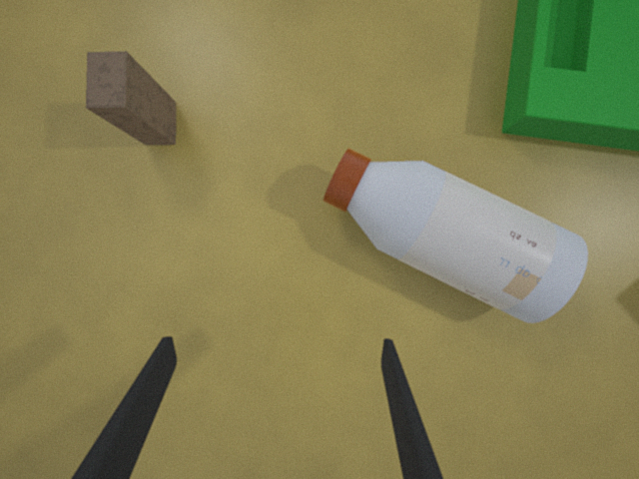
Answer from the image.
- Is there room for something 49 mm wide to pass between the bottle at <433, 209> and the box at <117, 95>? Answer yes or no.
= Yes
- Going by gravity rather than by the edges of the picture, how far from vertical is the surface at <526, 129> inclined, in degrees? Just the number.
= 0
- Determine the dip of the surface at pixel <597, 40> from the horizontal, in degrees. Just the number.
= 0
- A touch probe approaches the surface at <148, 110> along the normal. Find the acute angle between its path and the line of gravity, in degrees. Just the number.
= 90
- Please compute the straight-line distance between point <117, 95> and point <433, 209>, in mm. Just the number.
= 150
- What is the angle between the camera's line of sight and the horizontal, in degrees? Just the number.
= 86
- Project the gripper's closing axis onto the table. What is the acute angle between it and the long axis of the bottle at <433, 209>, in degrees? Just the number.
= 26
